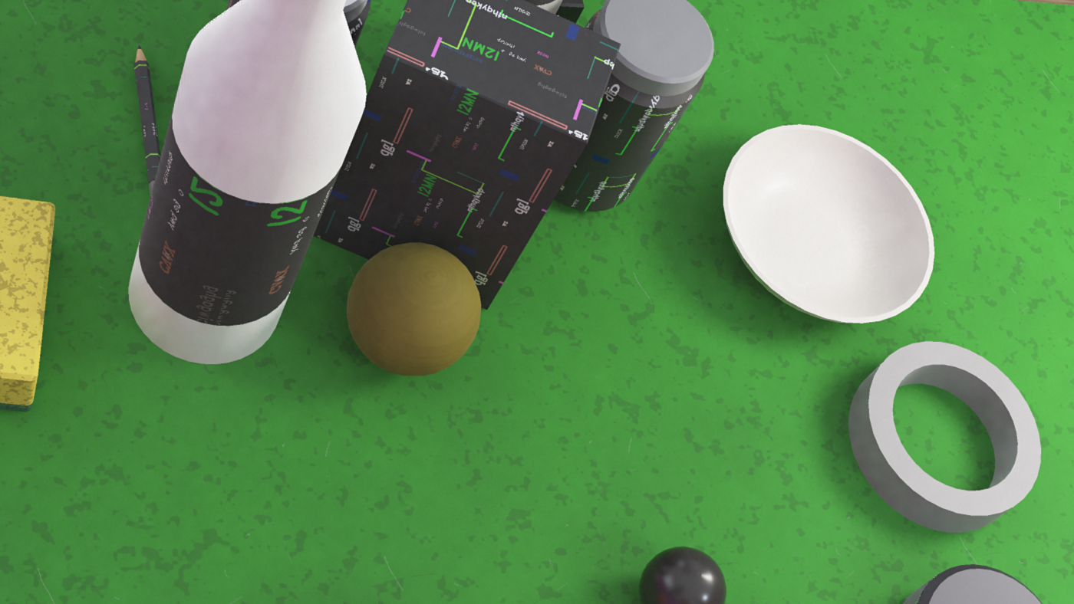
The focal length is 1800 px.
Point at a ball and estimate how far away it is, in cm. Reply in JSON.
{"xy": [413, 309], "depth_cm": 86.4}
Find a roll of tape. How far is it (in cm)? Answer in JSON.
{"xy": [907, 476], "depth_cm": 95.4}
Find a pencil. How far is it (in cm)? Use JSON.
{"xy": [147, 116], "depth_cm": 93.5}
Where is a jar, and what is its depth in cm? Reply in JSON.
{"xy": [638, 96], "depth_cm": 91.1}
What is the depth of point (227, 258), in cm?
80.0
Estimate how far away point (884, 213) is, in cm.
105.3
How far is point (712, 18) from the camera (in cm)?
110.7
